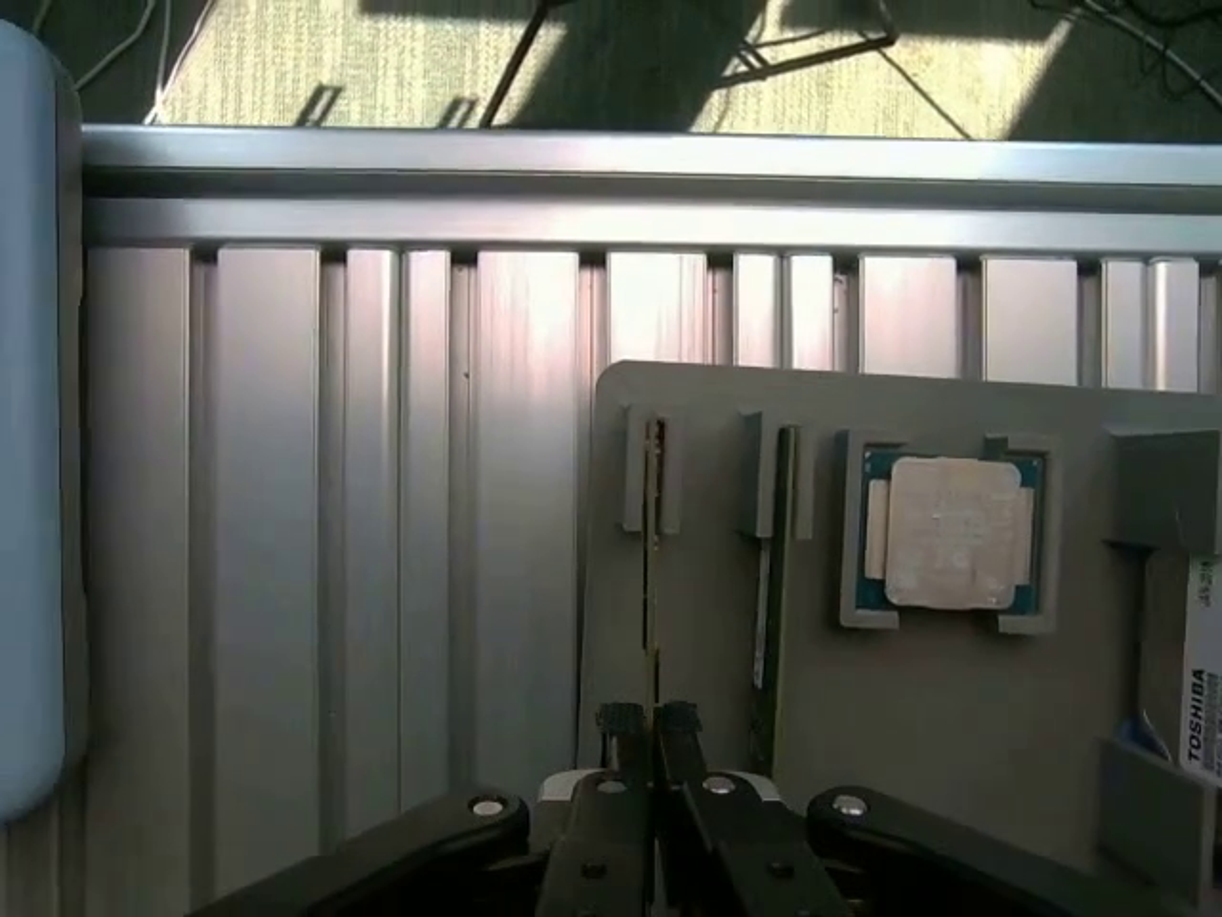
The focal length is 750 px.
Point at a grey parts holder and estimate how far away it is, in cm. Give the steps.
Position in the image: (978, 725)
Opposite edges: (586, 597), (1131, 630)
Size in pixels = √((1131 - 586)² + (630 - 597)²) = 546 px
Real size ≈ 16.9 cm
Depth = focal length × real size / size in pixels = 750 × 16.9 / 546 = 23.2 cm
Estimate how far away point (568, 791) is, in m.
0.108
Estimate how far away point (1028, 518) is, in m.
0.217
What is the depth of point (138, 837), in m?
0.227
